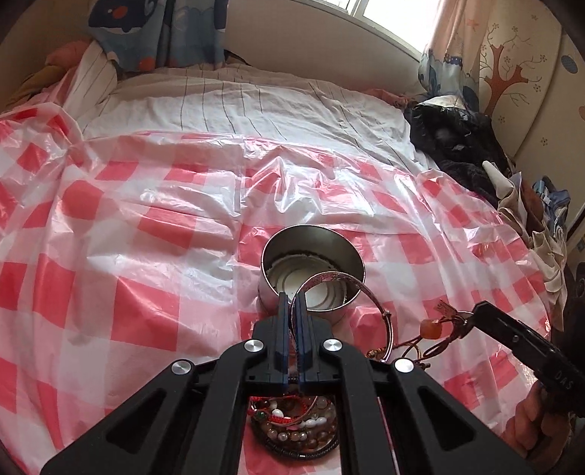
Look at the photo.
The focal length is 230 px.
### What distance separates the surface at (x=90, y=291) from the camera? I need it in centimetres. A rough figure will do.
14 centimetres

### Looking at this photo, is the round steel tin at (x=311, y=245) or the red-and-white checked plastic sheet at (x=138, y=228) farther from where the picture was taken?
The round steel tin

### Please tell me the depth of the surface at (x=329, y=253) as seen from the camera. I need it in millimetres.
256 millimetres

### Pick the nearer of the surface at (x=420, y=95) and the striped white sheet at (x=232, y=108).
The striped white sheet at (x=232, y=108)

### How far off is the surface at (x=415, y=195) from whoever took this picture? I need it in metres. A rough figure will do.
0.42 metres

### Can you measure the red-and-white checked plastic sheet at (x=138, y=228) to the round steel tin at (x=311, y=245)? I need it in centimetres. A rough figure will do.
18 centimetres

